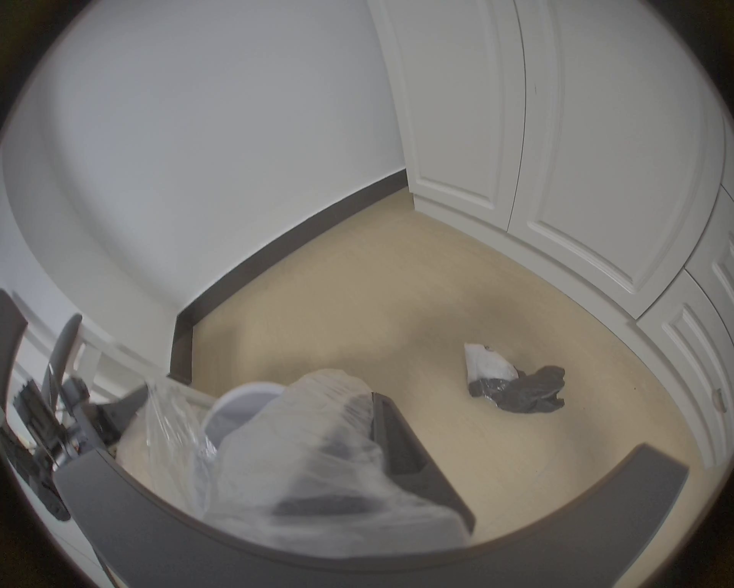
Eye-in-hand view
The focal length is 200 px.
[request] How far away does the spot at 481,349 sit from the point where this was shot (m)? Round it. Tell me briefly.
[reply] Looks like 0.31 metres.
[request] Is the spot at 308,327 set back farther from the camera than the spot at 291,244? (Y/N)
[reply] N
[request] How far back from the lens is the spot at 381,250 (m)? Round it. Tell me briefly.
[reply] 0.67 metres, roughly.
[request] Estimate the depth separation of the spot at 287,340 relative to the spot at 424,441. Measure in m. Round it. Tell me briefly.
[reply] By about 0.22 metres.
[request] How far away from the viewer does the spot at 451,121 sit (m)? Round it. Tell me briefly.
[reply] Somewhere near 0.37 metres.
